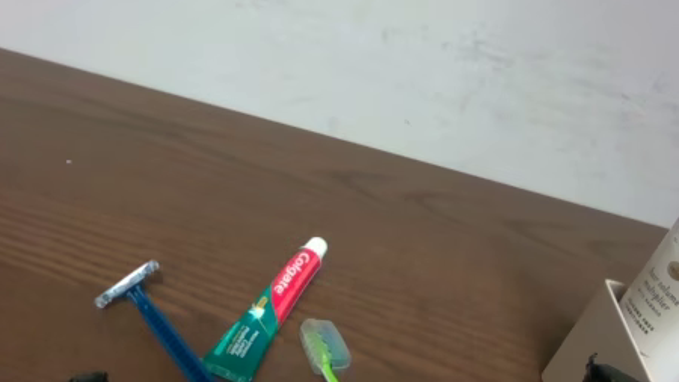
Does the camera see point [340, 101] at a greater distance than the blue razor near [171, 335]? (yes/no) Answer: yes
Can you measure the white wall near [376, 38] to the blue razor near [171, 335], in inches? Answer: Looks like 15.9 inches.
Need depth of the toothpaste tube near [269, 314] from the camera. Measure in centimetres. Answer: Around 31.7 centimetres.
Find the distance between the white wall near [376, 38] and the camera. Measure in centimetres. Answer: Its depth is about 56.5 centimetres.
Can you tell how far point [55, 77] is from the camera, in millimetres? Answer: Its depth is about 599 millimetres.
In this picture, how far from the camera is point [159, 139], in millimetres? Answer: That's 522 millimetres.
